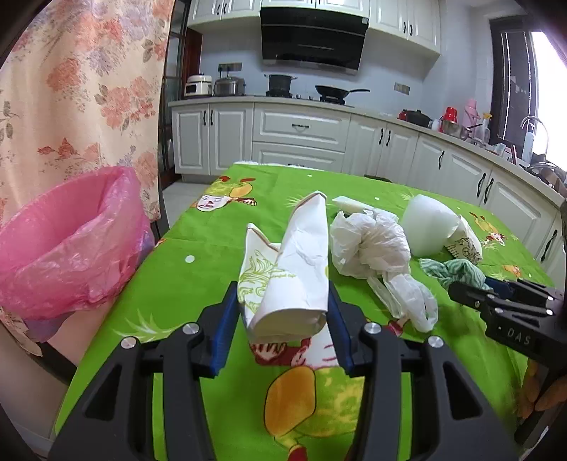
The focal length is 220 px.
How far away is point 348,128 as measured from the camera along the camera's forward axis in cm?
148.8

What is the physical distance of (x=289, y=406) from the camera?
11.0 centimetres

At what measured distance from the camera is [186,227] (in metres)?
0.265

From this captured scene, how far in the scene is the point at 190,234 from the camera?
25.4 centimetres

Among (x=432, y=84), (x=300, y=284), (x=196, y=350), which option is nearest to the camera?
(x=196, y=350)

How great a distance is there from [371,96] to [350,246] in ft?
7.190

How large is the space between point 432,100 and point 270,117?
1.537 m

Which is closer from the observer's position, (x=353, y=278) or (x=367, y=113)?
(x=353, y=278)

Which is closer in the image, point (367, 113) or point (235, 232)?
point (235, 232)

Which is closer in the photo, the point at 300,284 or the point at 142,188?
the point at 300,284

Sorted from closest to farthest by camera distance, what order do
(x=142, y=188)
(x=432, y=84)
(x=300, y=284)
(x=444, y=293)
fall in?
(x=300, y=284)
(x=444, y=293)
(x=142, y=188)
(x=432, y=84)

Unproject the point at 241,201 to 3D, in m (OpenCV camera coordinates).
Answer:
(-0.066, -0.046, 0.337)

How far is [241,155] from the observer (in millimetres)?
1710

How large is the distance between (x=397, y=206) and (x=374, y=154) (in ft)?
4.602

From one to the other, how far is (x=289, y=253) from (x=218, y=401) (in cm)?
11.1

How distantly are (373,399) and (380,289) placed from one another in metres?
0.158

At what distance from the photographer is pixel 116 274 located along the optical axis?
16.1 cm

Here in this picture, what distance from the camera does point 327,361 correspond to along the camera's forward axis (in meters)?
0.140

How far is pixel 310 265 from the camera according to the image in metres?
0.110

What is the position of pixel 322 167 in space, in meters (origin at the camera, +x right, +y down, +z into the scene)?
(0.314, -0.502, 1.680)

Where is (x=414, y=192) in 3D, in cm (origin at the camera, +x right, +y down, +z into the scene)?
(31.7, -9.3, 45.9)

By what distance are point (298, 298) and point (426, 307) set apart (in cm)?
14.4

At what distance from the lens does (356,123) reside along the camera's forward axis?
145.8 centimetres
